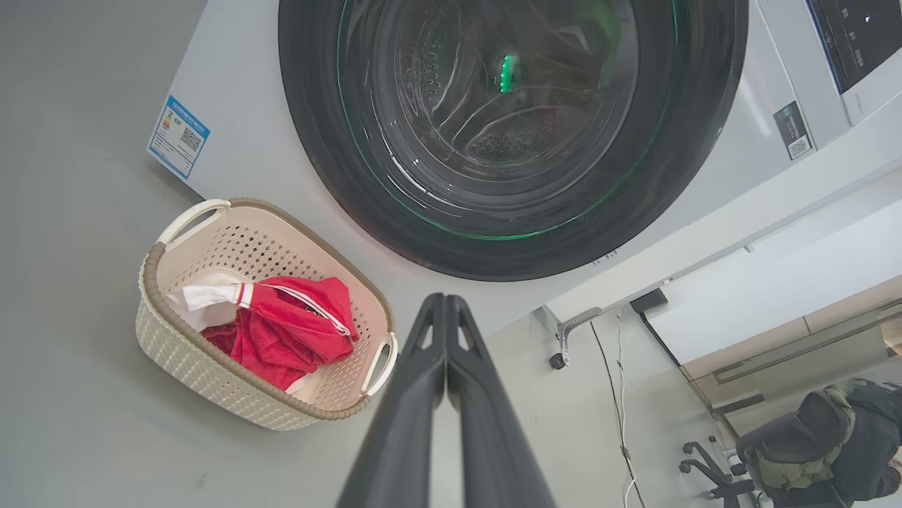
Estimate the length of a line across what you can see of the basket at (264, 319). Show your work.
Real size ~ 22.9 cm
Edges: (207, 398), (322, 241)
Apparent size = sqrt((322 - 207)**2 + (398 - 241)**2) = 195 px
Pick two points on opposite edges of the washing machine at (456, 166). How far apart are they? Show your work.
Real size ~ 80.9 cm
Edges: (165, 166), (792, 166)
Apparent size = 792 - 165 = 627 px
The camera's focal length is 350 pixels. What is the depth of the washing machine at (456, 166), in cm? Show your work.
Depth = focal length * real size / apparent size = 350 * 80.9 / 627 = 45.2 cm
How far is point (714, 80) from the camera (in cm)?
32.4
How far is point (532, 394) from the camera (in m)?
1.062
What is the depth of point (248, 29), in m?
0.378
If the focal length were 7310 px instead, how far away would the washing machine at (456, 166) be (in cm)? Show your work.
Depth = focal length * real size / apparent size = 7310 * 80.9 / 627 = 943.2 cm
